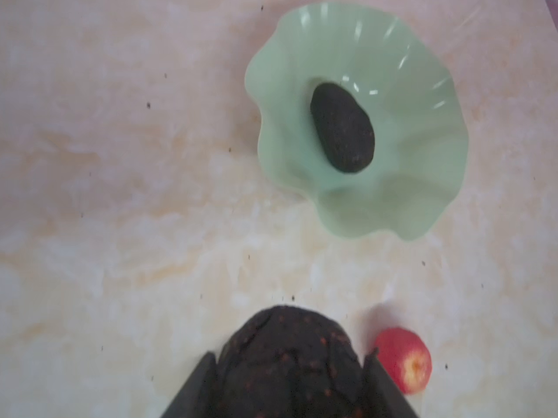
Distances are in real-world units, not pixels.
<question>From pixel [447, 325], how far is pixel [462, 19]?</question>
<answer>Roughly 40.4 cm.</answer>
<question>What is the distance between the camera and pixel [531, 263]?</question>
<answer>It's about 36.4 cm away.</answer>
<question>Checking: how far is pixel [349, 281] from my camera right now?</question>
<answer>It's about 30.1 cm away.</answer>
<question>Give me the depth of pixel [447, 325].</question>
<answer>31.9 cm or so.</answer>
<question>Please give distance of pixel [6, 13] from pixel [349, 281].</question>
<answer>approx 39.3 cm</answer>
